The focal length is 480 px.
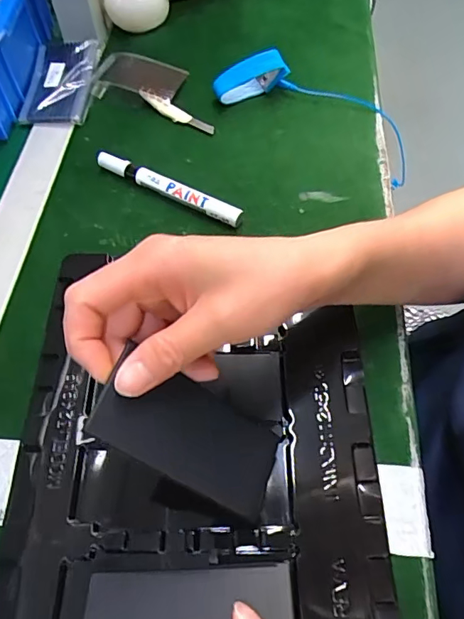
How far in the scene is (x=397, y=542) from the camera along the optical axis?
28.4 centimetres

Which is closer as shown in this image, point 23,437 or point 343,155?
point 23,437

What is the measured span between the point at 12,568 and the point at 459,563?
0.274 m

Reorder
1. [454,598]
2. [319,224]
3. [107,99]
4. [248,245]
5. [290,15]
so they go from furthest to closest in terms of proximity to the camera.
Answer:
[290,15], [107,99], [319,224], [454,598], [248,245]

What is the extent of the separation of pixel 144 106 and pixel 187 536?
0.382 meters

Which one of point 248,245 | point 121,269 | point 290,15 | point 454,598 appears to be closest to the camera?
point 121,269

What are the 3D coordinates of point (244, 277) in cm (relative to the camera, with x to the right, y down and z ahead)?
(0.6, -1.5, 22.8)

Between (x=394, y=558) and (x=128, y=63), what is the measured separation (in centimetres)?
49.3

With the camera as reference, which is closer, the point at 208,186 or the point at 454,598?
the point at 454,598

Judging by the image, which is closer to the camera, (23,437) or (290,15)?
(23,437)

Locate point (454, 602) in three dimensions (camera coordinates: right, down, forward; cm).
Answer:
(14.4, 18.9, 31.3)

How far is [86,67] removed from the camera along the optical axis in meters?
0.485

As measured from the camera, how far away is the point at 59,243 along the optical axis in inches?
15.36

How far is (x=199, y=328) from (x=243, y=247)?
48 mm

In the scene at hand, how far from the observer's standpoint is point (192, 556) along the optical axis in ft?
0.906

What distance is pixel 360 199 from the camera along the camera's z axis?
1.374 ft

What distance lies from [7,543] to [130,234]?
233 mm

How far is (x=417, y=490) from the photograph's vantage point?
29.8 cm

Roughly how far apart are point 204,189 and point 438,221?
19.3cm

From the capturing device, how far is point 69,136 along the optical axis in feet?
1.493

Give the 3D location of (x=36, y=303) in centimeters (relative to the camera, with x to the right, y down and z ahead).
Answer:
(-14.3, -0.4, 35.5)

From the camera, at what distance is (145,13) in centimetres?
53.2

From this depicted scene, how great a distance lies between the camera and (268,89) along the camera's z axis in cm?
49.3
